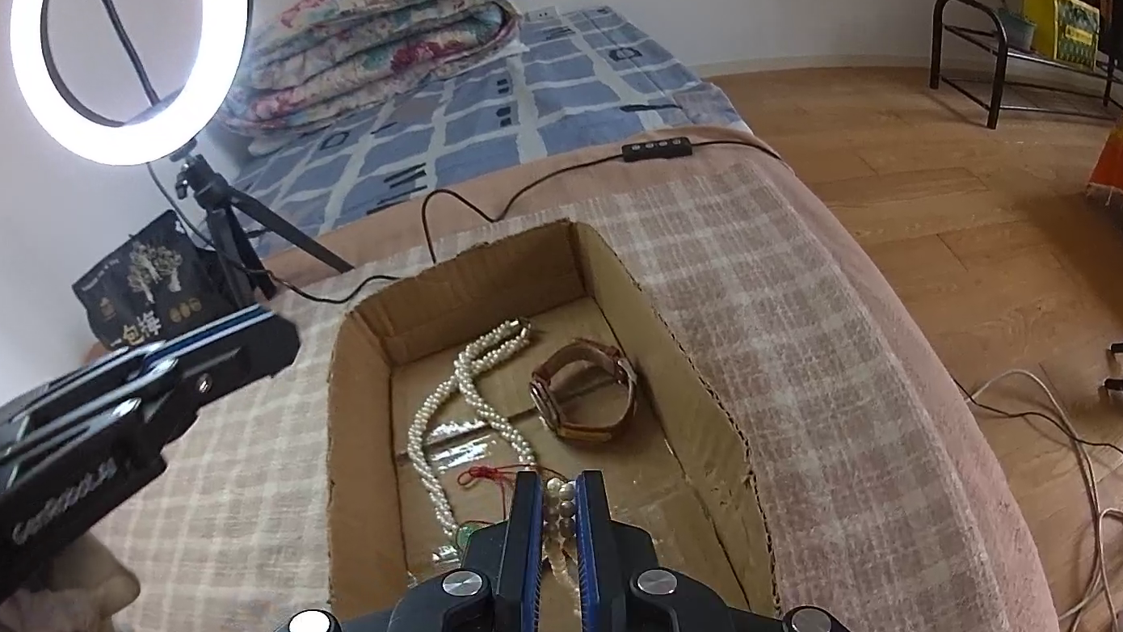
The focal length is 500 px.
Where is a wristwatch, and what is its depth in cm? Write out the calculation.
Position in the image: (578, 351)
Edge pixels: (546, 425), (627, 359)
Size in the image = sqrt((627 - 546)^2 + (425 - 359)^2) = 104 px
True size ≈ 5.7 cm
Depth = focal length * true size / size in the image = 500 * 5.7 / 104 = 27.4 cm
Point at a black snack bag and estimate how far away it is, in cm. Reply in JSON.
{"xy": [157, 285], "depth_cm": 41.8}
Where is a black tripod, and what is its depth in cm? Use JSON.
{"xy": [215, 194], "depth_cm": 33.6}
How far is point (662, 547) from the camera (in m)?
0.215
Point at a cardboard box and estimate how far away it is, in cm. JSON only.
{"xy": [678, 475], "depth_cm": 24.1}
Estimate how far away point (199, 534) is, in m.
0.290
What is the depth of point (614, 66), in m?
0.759
